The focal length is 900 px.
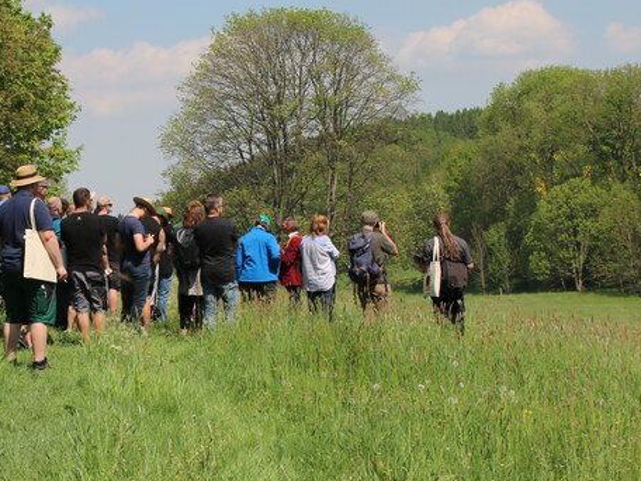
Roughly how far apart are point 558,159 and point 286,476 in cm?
6649

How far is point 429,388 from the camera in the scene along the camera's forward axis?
24.9 feet

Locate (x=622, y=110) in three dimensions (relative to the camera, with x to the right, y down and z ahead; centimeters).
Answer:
(2011, -893, 6603)

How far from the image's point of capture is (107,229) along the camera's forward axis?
37.0ft

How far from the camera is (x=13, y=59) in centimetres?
2566

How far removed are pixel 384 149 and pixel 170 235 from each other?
136 feet

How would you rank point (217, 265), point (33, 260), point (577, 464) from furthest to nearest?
point (217, 265), point (33, 260), point (577, 464)

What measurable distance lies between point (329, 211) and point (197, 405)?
4758 centimetres

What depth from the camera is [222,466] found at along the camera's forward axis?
550 centimetres

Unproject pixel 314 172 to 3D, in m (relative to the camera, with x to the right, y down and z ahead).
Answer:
(-0.50, -4.03, 53.88)

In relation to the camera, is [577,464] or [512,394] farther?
[512,394]

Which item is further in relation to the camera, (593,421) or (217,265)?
(217,265)

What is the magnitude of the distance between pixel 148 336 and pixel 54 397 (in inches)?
144

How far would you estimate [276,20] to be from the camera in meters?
52.3

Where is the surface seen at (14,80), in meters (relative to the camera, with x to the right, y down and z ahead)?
(-8.51, -4.47, 24.09)

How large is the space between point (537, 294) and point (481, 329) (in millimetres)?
58409

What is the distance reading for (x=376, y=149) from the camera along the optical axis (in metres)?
54.2

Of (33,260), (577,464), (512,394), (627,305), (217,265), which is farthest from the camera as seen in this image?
(627,305)

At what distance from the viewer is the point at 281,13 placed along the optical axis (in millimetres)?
52339

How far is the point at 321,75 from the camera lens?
53.5 m

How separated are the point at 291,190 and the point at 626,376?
4575cm

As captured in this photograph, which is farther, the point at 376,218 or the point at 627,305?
the point at 627,305

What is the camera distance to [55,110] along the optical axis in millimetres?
27298
